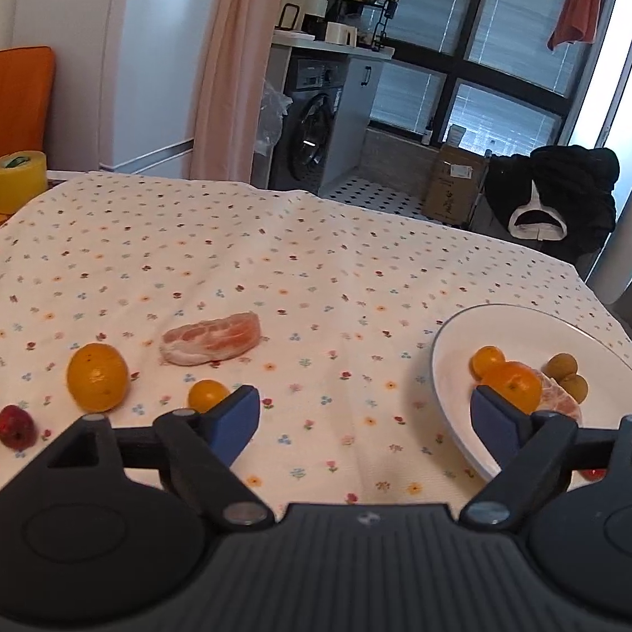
(1) Can I get the width of the peeled citrus segment? Answer in a sentence.
Solution: From the image, the width of the peeled citrus segment is estimated at 2.8 cm.
(2) I need to know which is nearer the camera, the peeled citrus segment or the flowered tablecloth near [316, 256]. Answer in a sentence.
Solution: The peeled citrus segment and the flowered tablecloth differ in depth, and the closer of them is the peeled citrus segment.
